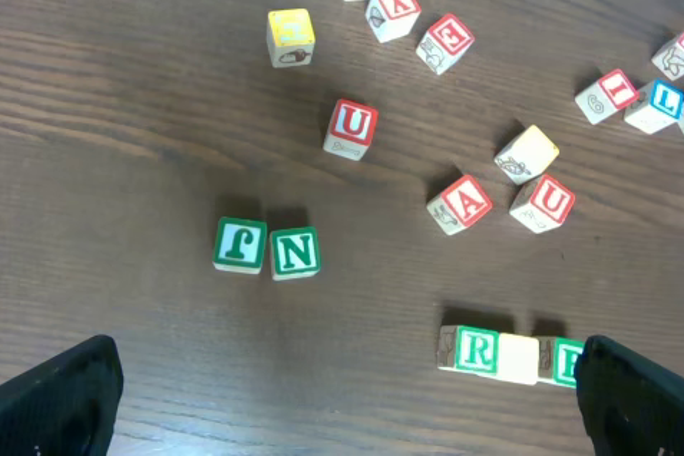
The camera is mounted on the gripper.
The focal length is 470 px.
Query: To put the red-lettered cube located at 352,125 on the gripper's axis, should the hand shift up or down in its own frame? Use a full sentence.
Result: In gripper coordinates, the vertical direction toward the red-lettered cube located at 352,125 is down.
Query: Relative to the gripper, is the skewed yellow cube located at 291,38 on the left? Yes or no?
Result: yes
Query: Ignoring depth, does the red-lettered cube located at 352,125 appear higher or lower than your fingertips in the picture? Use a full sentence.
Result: The red-lettered cube located at 352,125 is higher in the picture.
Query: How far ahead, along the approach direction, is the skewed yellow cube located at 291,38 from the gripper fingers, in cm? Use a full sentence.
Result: Only counting the approach direction, the skewed yellow cube located at 291,38 is forward of the fingertip plane by 28.7 cm.
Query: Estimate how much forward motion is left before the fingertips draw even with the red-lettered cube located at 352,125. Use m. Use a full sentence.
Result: Measured along the approach axis, the fingertips are short of the red-lettered cube located at 352,125 by 0.249 m.
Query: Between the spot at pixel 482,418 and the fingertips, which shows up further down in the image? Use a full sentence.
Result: In the image, the spot at pixel 482,418 appears further down.
